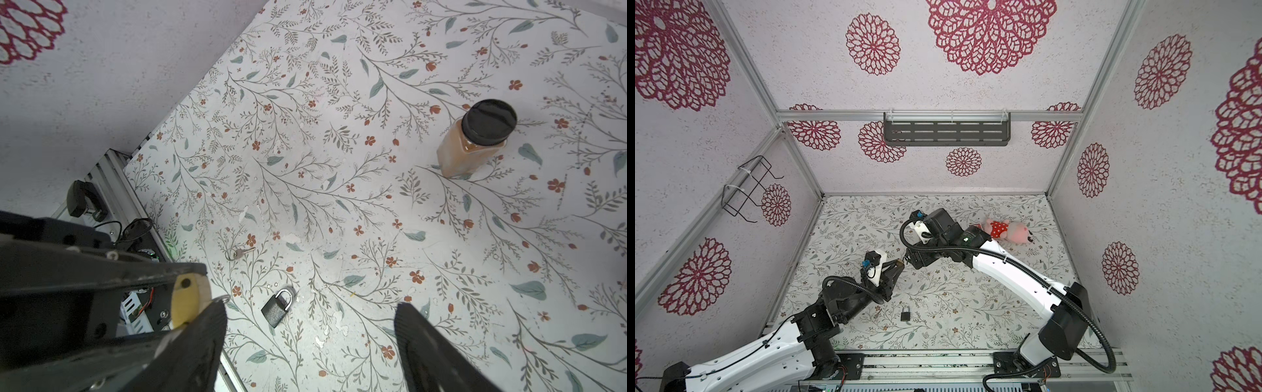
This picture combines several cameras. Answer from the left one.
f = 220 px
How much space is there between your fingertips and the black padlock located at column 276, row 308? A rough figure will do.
10 inches.

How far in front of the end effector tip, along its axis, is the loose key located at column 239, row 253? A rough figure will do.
9 inches.

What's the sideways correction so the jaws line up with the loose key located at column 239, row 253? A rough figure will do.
Left 5 inches.

